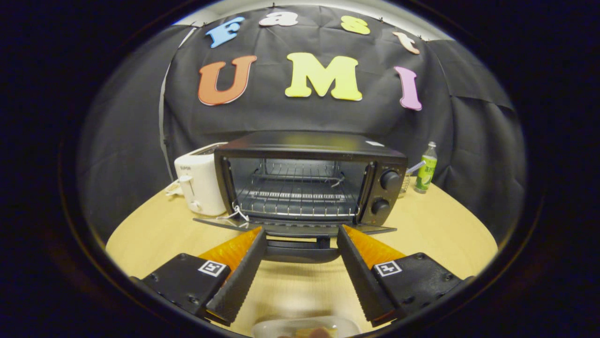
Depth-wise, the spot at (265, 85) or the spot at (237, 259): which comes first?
the spot at (237, 259)
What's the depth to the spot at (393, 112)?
573 mm
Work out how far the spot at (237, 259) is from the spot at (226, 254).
12 mm
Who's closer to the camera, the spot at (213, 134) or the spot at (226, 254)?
the spot at (226, 254)
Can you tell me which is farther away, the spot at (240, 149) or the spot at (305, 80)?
the spot at (305, 80)
